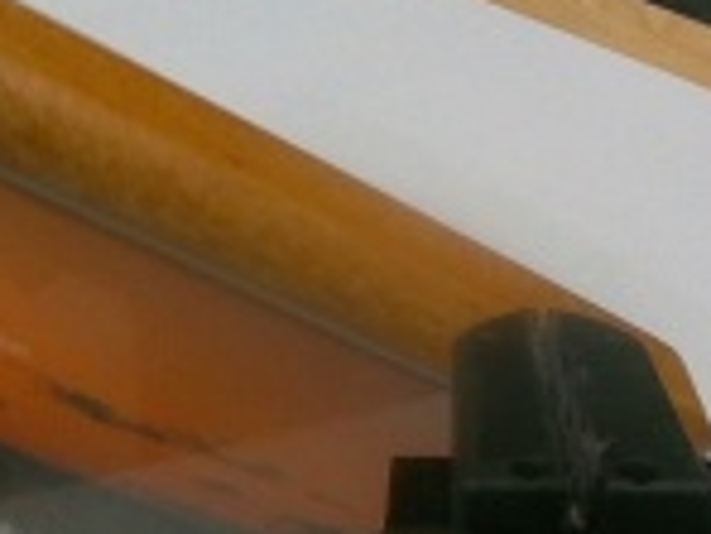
Prompt: I want to know how far the point at 136,478 is from the point at 583,233.
A. 1.3in B. 2.5in C. 4.6in D. 8.7in
Response: D

Prompt: Q: distance between the point at 353,113 and the point at 578,89?
A. 3.6in B. 7.0in C. 1.9in D. 13.5in
Response: A

Prompt: From where this photo was taken, how far away is the point at 550,190?
A. 14.4in B. 9.1in
Response: A

Prompt: How far is the point at 631,156 from where the picture was taken?
A. 10.4in B. 15.1in C. 4.9in D. 7.1in
Response: B

